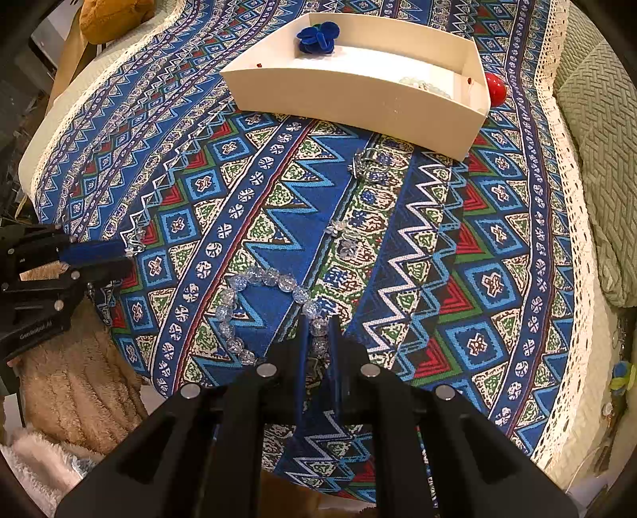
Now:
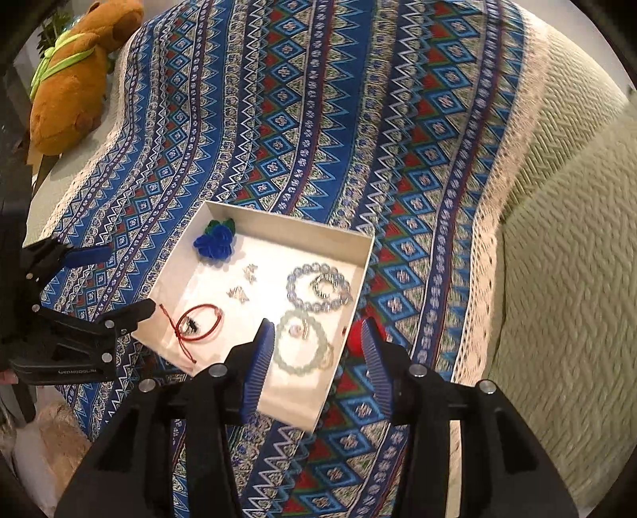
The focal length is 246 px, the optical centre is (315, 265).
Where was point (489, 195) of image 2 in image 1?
[542, 66]
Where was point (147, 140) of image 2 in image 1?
[215, 12]
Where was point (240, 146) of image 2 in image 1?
[325, 5]
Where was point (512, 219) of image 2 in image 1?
[564, 87]
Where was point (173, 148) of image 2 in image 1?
[248, 12]
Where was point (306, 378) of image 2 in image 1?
hidden
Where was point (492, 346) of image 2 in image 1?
[575, 161]
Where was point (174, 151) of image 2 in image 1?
[249, 14]
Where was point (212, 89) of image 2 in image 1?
out of view
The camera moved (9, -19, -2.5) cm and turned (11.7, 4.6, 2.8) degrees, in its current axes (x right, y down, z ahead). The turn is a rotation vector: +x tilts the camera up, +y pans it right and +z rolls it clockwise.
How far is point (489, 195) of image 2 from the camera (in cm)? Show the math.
Match in image 1: (542, 66)
Lens distortion: too large to triangulate
Estimated depth ~ 25.2 cm
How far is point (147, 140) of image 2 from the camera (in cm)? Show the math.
Match in image 1: (215, 12)
Lens distortion: too large to triangulate
Estimated depth ~ 35.8 cm
